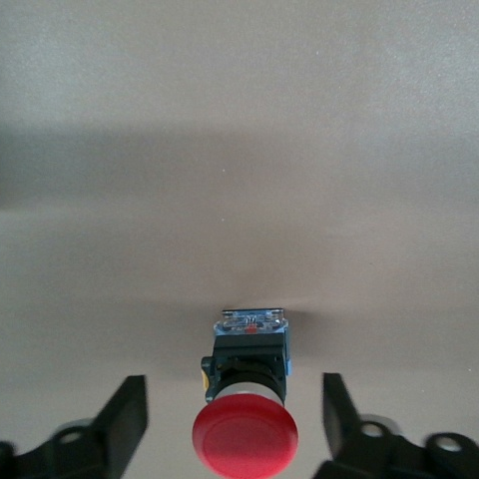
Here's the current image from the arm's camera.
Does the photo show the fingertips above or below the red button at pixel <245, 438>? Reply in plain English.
The fingertips appear above the red button at pixel <245, 438> in the photo.

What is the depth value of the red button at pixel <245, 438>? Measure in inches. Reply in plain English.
Somewhere near 5.5 inches.

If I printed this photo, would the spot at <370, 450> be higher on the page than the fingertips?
No.

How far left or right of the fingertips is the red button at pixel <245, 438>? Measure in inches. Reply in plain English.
0.2 inches right, roughly.

